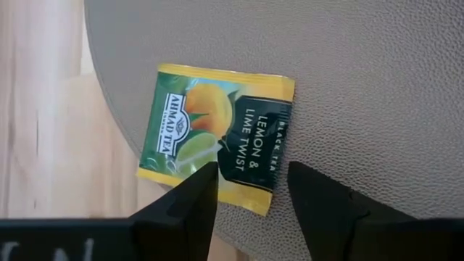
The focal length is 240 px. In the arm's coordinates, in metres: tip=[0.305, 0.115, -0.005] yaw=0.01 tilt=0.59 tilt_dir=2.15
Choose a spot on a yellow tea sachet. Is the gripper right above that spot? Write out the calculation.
Yellow tea sachet: at (220, 117)
Going straight down, the gripper lands at: (255, 173)
Gap right in the picture ≈ -0.017 m
Gap up in the picture ≈ 0.026 m
Picture right, in the arm's axes = (cos(yaw), sin(yaw)) = (cos(0.01), sin(0.01)) = (1.000, 0.010)
Picture up, in the arm's axes = (-sin(yaw), cos(yaw)) = (-0.010, 1.000)
Move = gap right · picture right + gap up · picture up = -0.017 · (1.000, 0.010) + 0.026 · (-0.010, 1.000) = (-0.017, 0.026) m
Goal = tip + move = (0.305, 0.115) + (-0.017, 0.026) = (0.288, 0.141) m
Length of the move = √((-0.017)² + 0.026²) = 0.031 m
Lined up (within 0.02 m)? 0.031 ≥ 0.02, so no
